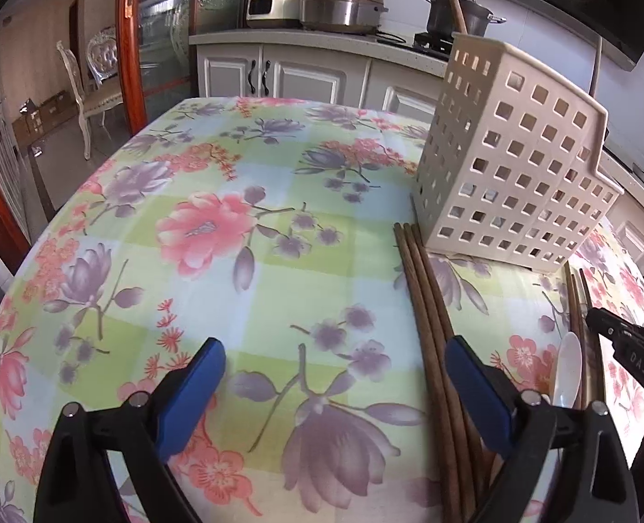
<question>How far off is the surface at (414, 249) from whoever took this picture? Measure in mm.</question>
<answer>190</answer>
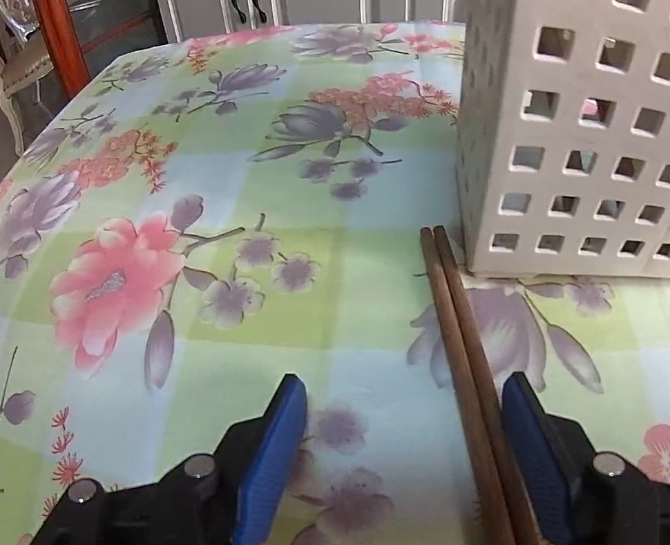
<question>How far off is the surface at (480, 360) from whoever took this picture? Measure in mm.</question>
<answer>132</answer>
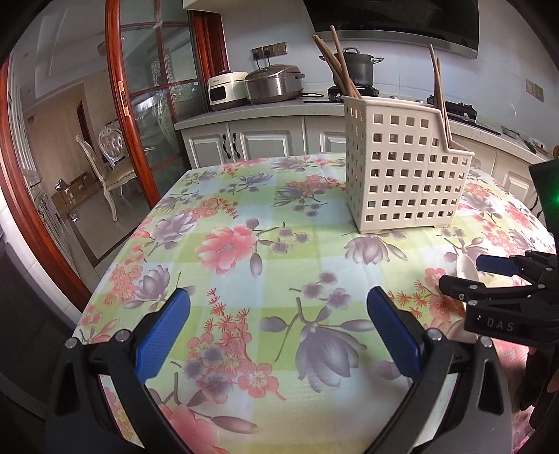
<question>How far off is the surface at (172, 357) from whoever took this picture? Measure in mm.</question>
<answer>144</answer>
